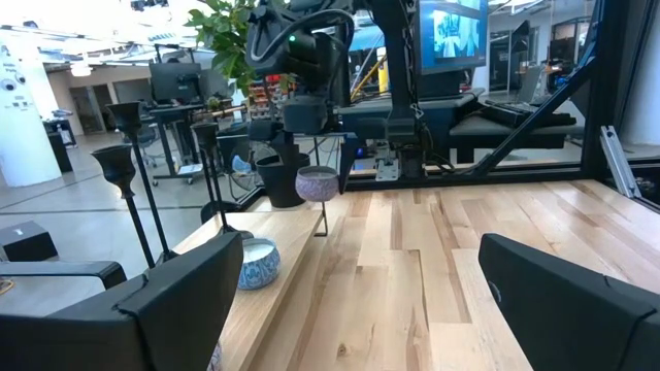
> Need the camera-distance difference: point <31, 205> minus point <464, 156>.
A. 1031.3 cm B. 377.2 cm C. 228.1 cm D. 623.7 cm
C
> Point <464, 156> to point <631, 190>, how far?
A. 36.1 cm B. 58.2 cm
A
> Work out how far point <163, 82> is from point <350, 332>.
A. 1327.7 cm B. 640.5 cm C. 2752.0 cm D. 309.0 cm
D
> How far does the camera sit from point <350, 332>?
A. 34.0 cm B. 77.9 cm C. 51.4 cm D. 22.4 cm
A
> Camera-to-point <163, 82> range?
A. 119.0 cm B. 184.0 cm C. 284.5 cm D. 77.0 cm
C
